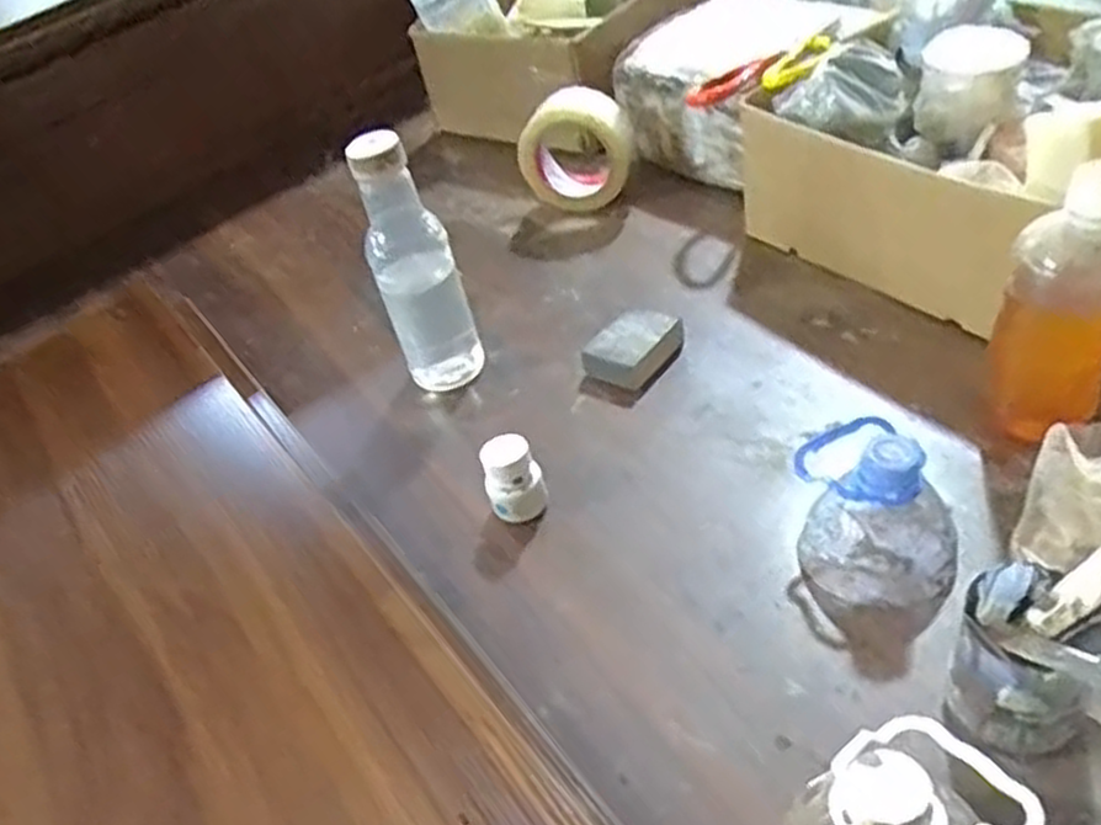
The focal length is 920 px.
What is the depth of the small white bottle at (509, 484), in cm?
64.8
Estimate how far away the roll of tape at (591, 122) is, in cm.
91.4
